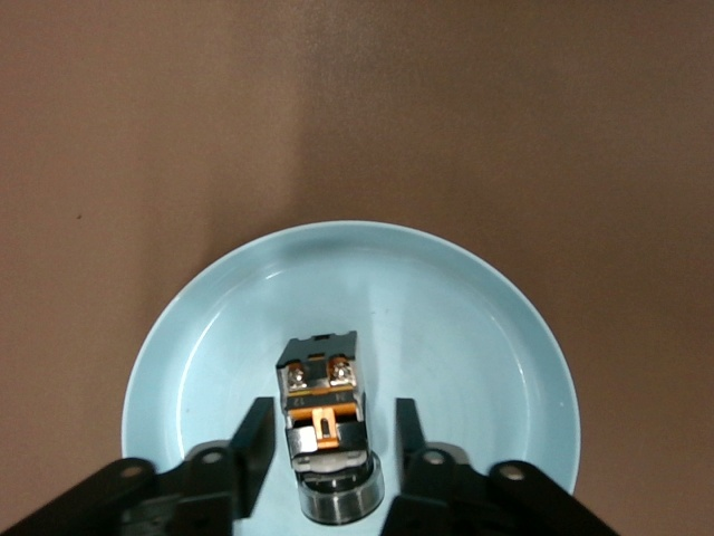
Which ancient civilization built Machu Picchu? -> The Inca
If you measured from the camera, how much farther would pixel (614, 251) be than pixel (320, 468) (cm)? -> 3.4 centimeters
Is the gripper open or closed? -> The gripper is open.
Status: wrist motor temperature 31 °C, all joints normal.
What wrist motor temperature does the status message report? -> 31 °C
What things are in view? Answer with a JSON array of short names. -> ["light blue plate", "electrical switch part", "black gripper fingers", "brown surface"]
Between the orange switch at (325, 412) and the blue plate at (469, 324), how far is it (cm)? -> 6.9 centimeters
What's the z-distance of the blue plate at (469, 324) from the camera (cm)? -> 17.9 centimeters
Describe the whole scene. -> A round, light blue plate sits on a plain brown surface. On it lies a small electrical part with black and orange plastic, screws and a shiny metal ring. Two black gripper fingers reach in from the bottom of the view.
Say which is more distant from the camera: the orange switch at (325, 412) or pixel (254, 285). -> pixel (254, 285)
